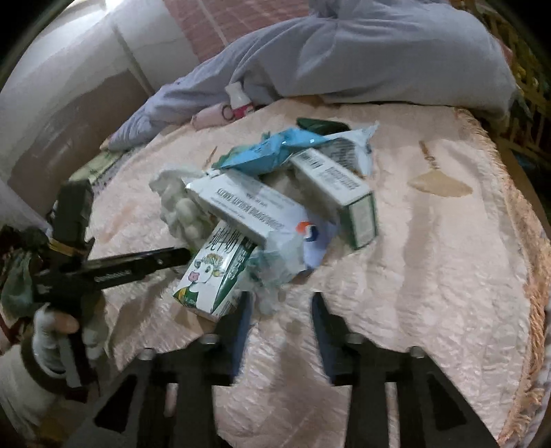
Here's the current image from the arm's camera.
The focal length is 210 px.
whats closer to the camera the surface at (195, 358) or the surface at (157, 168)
the surface at (195, 358)
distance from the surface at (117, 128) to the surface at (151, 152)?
130.3 centimeters
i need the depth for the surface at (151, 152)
58.8 centimeters
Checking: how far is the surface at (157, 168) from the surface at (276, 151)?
45.2 centimeters
